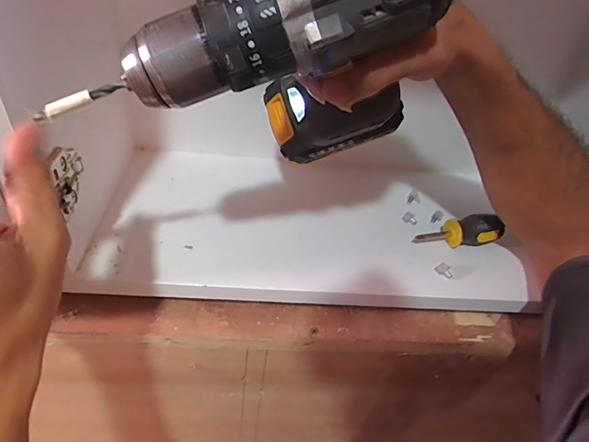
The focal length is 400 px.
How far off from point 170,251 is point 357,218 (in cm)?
19.6

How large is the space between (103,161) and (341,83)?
0.335 meters

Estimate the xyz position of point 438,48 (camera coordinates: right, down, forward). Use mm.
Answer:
(79, -94, 221)

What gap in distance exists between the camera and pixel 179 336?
1.196ft

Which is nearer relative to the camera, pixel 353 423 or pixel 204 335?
pixel 204 335

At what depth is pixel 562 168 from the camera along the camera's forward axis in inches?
12.67

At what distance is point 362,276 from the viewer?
0.383 meters

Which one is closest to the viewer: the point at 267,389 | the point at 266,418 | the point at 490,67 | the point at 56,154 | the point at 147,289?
the point at 490,67

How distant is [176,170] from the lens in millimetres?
470

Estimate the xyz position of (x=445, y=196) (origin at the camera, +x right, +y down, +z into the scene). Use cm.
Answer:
(19.4, -3.1, 51.7)

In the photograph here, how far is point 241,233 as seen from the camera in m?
0.401

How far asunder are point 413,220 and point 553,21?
34.4 cm

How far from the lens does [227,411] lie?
1.532ft

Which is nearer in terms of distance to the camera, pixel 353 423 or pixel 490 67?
pixel 490 67

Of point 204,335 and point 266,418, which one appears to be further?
point 266,418

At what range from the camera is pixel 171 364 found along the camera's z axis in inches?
15.38

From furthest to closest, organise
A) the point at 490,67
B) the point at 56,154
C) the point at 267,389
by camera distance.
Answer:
the point at 267,389, the point at 56,154, the point at 490,67

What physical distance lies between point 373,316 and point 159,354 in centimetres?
20.8

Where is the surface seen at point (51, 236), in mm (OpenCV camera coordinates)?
(-123, 8, 205)

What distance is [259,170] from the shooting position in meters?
0.489

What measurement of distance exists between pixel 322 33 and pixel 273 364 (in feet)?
1.039

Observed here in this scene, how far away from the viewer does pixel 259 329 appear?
0.376 m

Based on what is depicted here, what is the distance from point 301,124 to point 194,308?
198 millimetres
